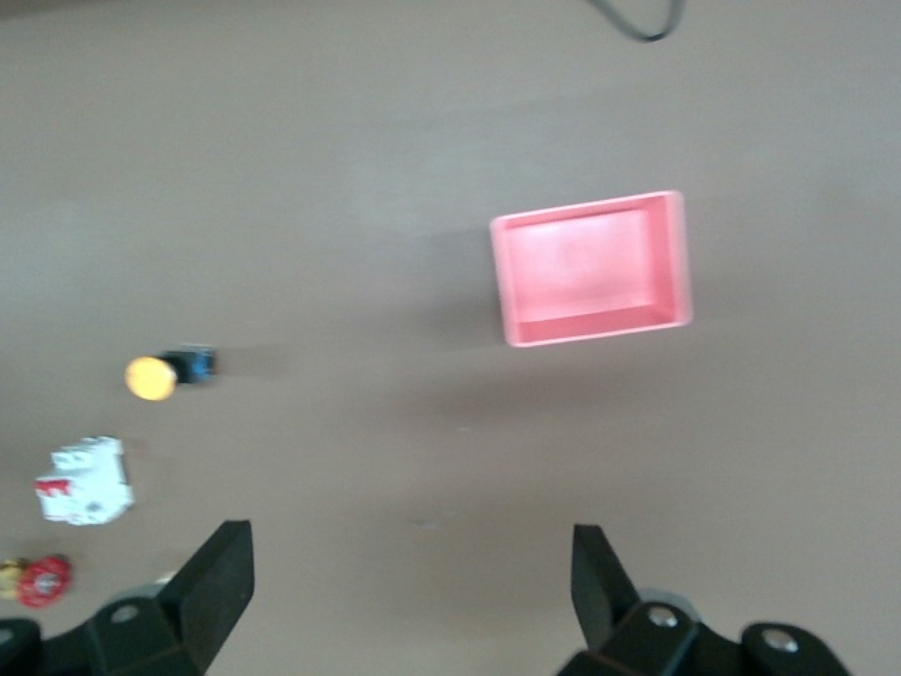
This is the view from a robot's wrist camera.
State the up/down offset of the pink tray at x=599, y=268 from the gripper's pointing line in the gripper frame. (in inches) Use signs: + is down.
Answer:
-3.4
Camera-to-pink tray range, in inches?
Answer:
19.9
does the yellow button at x=151, y=379 fall within 7 inches of gripper tips
Answer:
no
How far is the pink tray displaced sideways from the gripper fingers, in inches? Use signs: + is right.
Answer:
5.8
